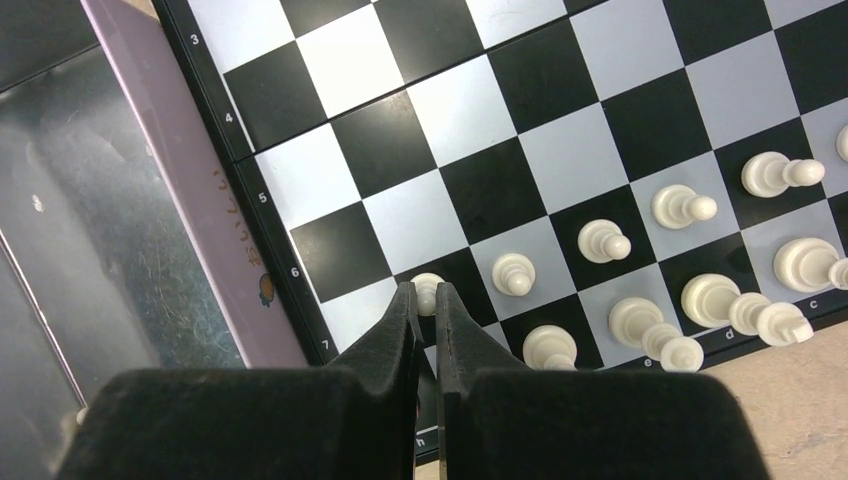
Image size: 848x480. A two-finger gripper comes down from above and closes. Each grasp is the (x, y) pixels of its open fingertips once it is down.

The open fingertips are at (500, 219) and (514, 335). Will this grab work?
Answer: Yes

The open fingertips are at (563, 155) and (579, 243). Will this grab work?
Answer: No

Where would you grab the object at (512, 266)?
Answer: [[504, 234], [521, 318]]

